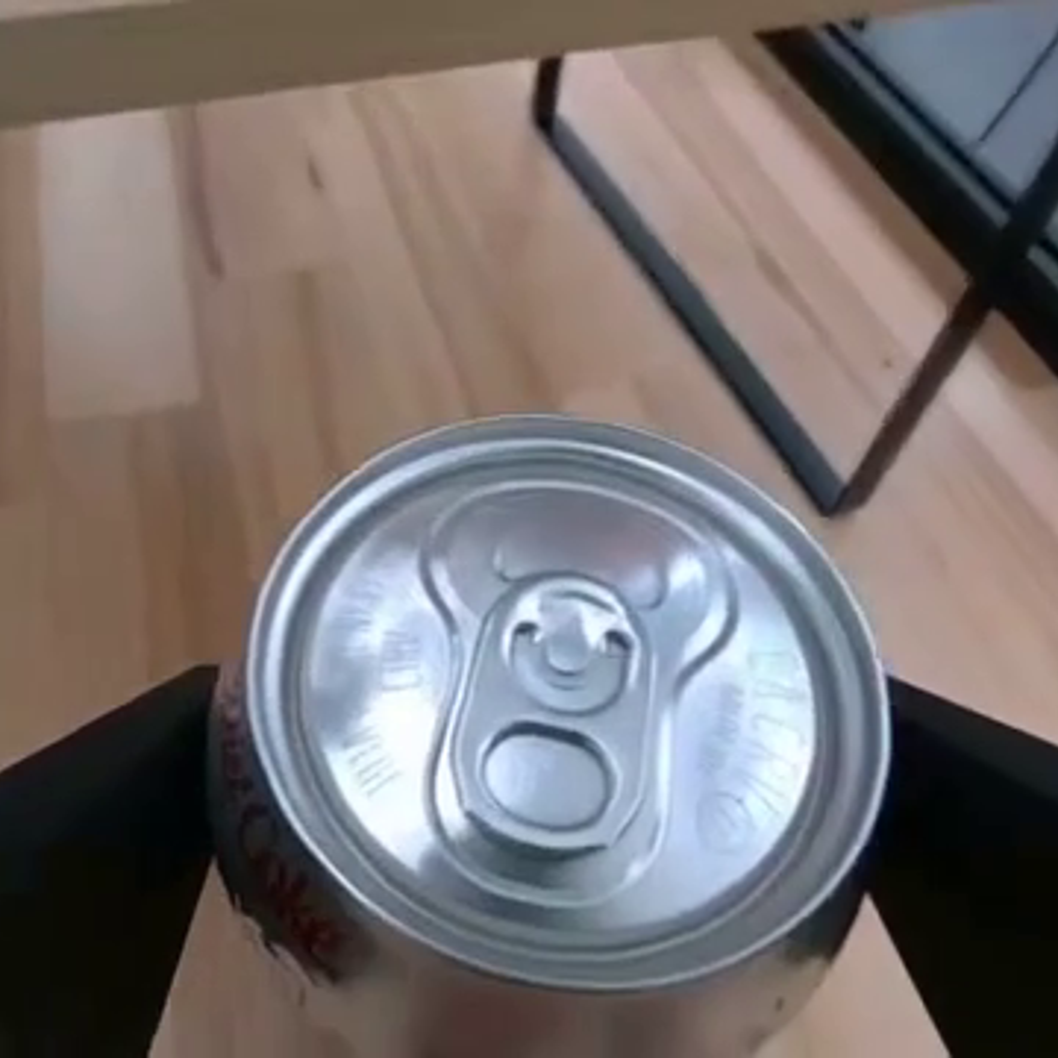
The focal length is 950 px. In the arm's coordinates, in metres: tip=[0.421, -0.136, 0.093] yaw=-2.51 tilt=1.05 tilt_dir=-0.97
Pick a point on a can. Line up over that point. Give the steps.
Can: pixel (553, 709)
Going straight down, the gripper lands at: (538, 694)
Error right in the picture ≈ -0.002 m
Error up in the picture ≈ -0.013 m
Picture right, in the arm's axes = (cos(yaw), sin(yaw)) = (cos(-2.51), sin(-2.51)) = (-0.807, -0.590)
Picture up, in the arm's axes = (-sin(yaw), cos(yaw)) = (0.590, -0.807)
Move = error right * picture right + error up * picture up = -0.002 * (-0.807, -0.590) + (-0.013) * (0.590, -0.807) = (-0.006, 0.012) m
New position = tip + move = (0.421, -0.136) + (-0.006, 0.012) = (0.415, -0.124) m
Distance to move = sqrt((-0.006)^2 + 0.012^2) = 0.013 m
Lined up before moving (within 0.02 m)? 0.013 < 0.02, so yes
